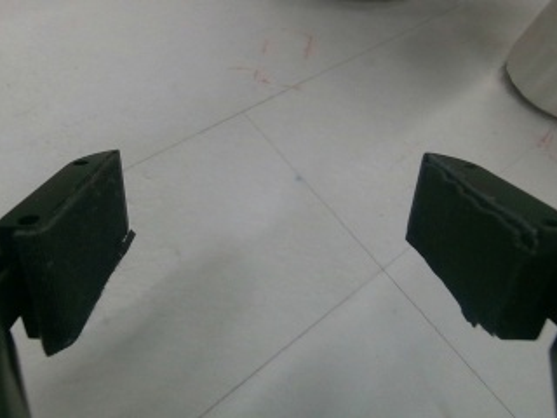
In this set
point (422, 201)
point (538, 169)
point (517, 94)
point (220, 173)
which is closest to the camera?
point (422, 201)

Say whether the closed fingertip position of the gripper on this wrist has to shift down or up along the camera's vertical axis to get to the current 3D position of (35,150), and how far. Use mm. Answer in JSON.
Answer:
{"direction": "up", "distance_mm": 20}

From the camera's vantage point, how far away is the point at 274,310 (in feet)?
0.444

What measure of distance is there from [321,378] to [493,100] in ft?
0.569

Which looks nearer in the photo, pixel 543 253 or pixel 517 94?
pixel 543 253

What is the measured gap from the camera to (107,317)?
0.123 metres

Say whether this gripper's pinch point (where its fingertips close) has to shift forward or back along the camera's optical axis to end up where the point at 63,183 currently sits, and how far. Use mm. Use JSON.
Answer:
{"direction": "back", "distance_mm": 29}

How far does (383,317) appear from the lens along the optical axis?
5.58 inches

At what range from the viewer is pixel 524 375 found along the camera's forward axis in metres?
0.140

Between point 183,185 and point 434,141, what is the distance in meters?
0.122

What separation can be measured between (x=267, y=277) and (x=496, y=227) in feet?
0.268

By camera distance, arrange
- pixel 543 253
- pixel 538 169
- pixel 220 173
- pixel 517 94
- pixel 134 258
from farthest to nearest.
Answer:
pixel 517 94
pixel 538 169
pixel 220 173
pixel 134 258
pixel 543 253

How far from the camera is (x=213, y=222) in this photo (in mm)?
147

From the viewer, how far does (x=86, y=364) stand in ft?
0.378

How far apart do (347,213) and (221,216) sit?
5.2 cm

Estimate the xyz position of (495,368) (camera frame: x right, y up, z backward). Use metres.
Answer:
(0.076, -0.056, -0.140)

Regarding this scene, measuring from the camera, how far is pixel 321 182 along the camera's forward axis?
16.6 cm

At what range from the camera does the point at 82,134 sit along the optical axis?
15.5 cm

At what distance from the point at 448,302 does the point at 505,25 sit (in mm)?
188

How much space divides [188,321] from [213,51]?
13.7 cm

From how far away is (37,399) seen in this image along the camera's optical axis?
0.108 m

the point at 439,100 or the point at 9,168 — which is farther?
the point at 439,100

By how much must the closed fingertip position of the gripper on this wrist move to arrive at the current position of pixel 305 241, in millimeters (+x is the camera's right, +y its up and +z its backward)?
(16, -17, -43)

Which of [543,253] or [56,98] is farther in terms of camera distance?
[56,98]

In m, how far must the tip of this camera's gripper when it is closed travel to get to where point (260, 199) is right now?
0.049

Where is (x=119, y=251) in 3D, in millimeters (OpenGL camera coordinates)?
(-42, -11, -96)

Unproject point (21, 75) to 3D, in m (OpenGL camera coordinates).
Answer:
(-0.119, 0.062, -0.164)
